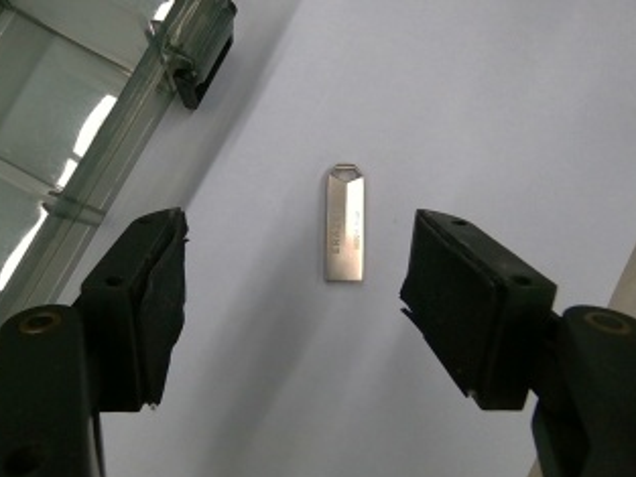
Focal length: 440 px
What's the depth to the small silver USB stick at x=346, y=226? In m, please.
About 0.15 m

